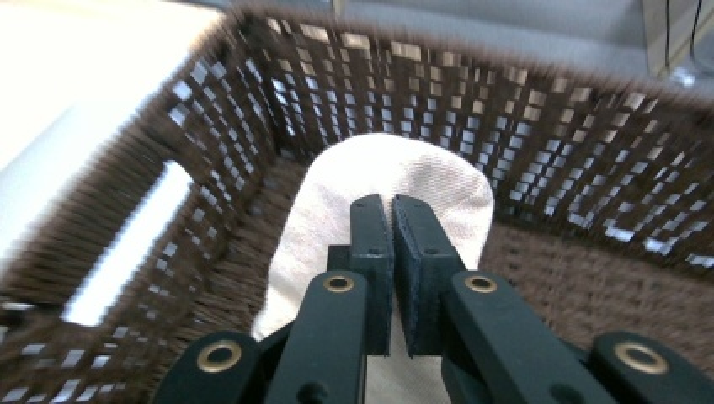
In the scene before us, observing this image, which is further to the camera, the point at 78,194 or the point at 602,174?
the point at 602,174

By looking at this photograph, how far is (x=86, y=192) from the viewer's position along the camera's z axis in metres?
0.14

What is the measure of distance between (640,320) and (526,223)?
0.278 ft

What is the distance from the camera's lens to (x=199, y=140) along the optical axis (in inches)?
7.34

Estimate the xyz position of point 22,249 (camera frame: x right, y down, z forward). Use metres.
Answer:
(-0.112, 0.016, 0.122)

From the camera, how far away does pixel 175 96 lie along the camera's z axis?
165 mm

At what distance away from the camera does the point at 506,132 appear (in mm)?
207

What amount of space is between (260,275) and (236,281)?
1.5 cm

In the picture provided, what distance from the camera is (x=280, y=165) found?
0.921 feet

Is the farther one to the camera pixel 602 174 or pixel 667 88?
pixel 602 174

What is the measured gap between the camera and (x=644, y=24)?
4.394 ft

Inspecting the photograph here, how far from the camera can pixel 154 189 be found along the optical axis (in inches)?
6.48

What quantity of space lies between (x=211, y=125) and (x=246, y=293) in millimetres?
105

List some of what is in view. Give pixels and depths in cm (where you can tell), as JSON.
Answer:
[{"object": "woven wall", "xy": [522, 108], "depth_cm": 18.9}, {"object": "cloth", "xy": [404, 180]}]

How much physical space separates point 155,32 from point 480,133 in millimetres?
393

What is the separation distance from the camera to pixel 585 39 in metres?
1.30

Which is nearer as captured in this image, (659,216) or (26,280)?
(26,280)

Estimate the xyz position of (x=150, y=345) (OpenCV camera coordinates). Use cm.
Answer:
(-10.8, 7.6, 19.0)
